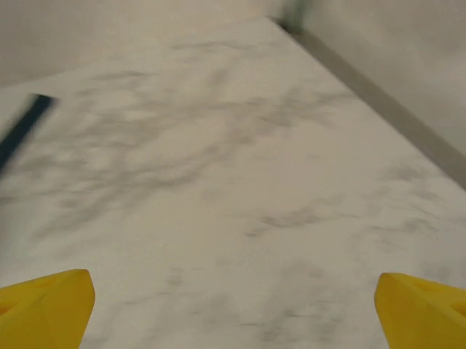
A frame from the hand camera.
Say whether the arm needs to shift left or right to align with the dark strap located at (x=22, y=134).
left

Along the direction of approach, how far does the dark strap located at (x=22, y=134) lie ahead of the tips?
I'd say 25.1 cm.

